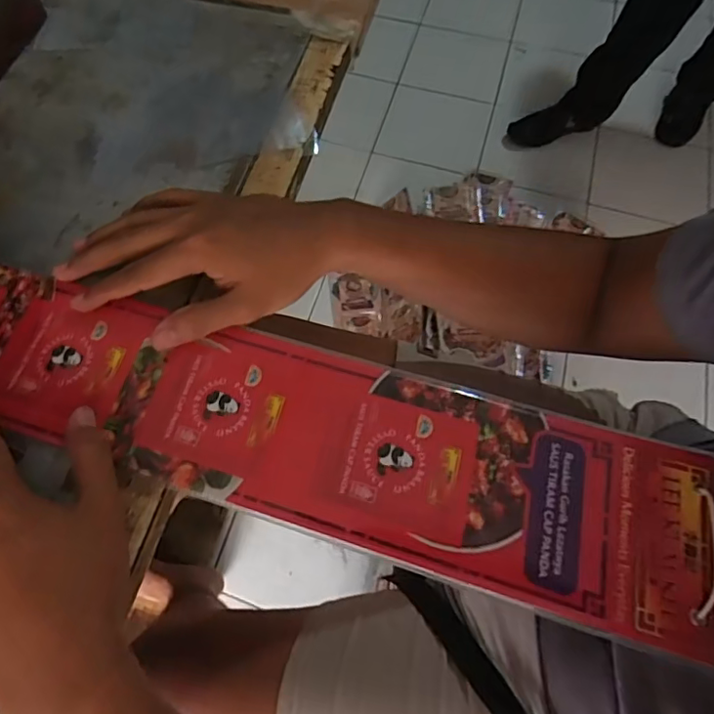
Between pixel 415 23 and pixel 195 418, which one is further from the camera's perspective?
pixel 415 23

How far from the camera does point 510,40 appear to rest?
1966mm

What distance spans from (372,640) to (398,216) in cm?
38.2

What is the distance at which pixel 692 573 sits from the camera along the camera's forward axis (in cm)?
32.8

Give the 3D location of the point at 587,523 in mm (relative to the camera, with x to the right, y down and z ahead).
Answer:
(122, 89, 335)

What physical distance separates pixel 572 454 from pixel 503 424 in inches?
1.60

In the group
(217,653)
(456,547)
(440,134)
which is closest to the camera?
(456,547)

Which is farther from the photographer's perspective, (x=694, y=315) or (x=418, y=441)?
(x=694, y=315)

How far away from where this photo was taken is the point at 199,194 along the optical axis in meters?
0.371

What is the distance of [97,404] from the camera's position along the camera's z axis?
0.327 metres

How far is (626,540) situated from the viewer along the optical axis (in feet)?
1.091

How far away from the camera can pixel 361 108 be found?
166.3cm

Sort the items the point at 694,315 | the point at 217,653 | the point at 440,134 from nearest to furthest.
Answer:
the point at 694,315
the point at 217,653
the point at 440,134

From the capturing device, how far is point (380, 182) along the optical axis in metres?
1.586

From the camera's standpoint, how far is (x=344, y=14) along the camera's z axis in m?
0.494

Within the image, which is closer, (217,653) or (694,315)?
(694,315)

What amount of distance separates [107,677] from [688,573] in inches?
11.63

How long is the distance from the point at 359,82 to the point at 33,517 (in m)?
1.735

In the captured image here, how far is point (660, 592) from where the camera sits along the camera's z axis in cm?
32.3

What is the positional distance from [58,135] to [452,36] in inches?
73.79

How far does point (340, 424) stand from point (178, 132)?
0.275 metres

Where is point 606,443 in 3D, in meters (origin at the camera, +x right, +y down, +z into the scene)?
(0.140, 0.048, 0.352)

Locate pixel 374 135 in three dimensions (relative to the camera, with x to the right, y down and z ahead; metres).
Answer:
(0.043, -0.680, 1.653)
